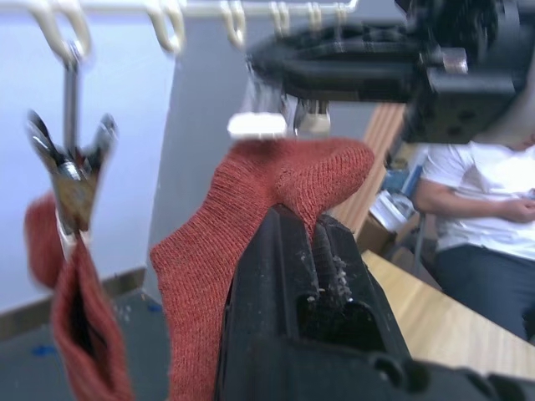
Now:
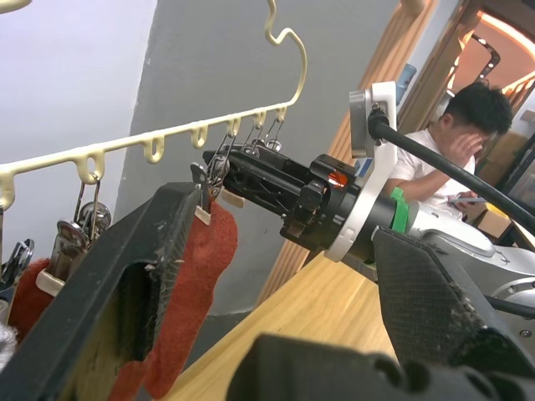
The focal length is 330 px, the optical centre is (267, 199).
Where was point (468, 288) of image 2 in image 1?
on the gripper
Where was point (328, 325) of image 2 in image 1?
hidden
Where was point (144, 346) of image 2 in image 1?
on the gripper
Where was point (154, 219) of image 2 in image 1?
on the gripper
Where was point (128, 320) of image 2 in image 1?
on the gripper
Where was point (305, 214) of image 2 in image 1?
moved
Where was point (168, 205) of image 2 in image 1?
on the gripper
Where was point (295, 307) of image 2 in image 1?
hidden
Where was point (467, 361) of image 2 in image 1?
on the gripper
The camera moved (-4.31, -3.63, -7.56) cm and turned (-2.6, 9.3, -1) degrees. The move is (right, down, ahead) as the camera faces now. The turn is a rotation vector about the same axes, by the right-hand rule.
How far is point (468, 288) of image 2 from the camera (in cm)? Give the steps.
Same point in image 1: it moves with the camera, so can't triangulate
Depth ~ 6.8 cm
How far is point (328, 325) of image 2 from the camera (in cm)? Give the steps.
Same point in image 1: hidden, so can't triangulate
Depth ~ 45.5 cm
